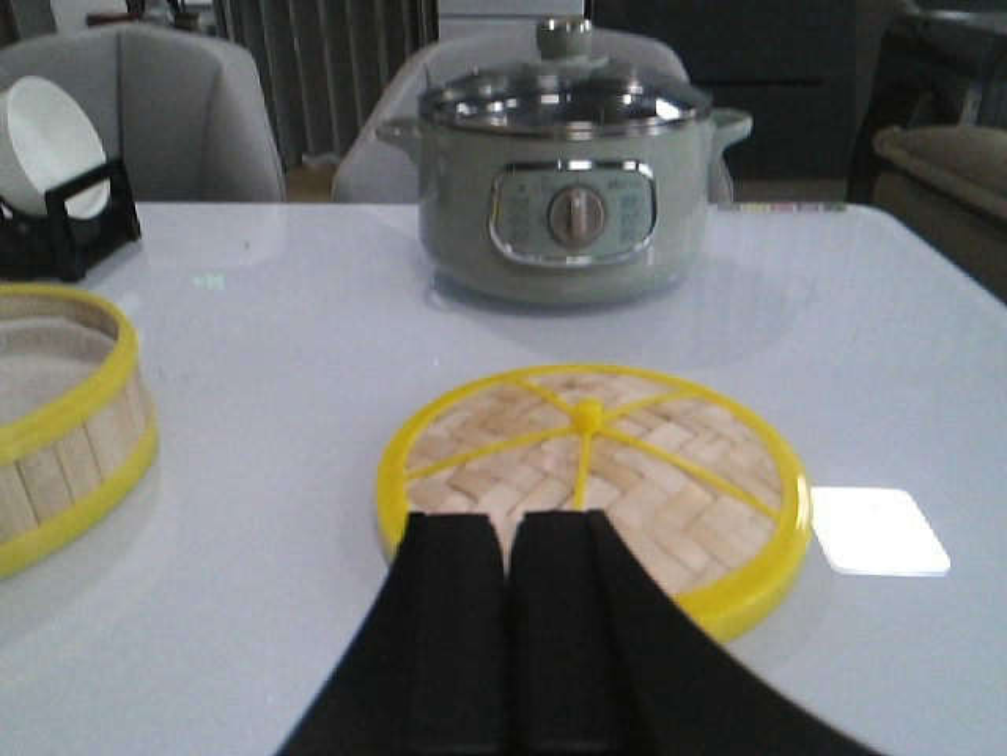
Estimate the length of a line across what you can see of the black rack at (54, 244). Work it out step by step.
True size ≈ 7.6 cm
Opposite edges: (51, 190), (81, 276)
Apparent size = √((81 − 51)² + (276 − 190)²) = 91 px
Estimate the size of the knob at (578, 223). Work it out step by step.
True size ≈ 4.2 cm
Opposite edges: (569, 186), (584, 244)
Apparent size = √((584 − 569)² + (244 − 186)²) = 60 px
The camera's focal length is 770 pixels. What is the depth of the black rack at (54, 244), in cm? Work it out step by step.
Depth = focal length × true size ÷ apparent size = 770 × 7.6 ÷ 91 = 64.3 cm
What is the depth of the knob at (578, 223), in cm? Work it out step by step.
Depth = focal length × true size ÷ apparent size = 770 × 4.2 ÷ 60 = 53.9 cm
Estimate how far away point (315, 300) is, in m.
0.65
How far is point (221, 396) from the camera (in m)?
0.51
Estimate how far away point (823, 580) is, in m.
0.36
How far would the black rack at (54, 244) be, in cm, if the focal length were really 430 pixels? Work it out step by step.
Depth = focal length × true size ÷ apparent size = 430 × 7.6 ÷ 91 = 35.9 cm
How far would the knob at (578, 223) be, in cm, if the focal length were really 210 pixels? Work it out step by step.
Depth = focal length × true size ÷ apparent size = 210 × 4.2 ÷ 60 = 14.7 cm
